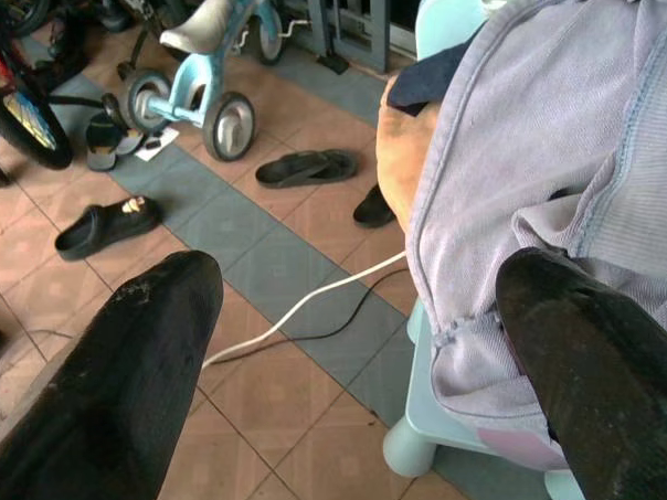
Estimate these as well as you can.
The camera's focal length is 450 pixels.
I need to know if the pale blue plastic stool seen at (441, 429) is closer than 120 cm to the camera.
Yes.
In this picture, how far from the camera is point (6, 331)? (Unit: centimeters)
It's 97.2 cm away.
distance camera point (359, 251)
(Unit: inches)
It's roughly 38.2 in from the lens.
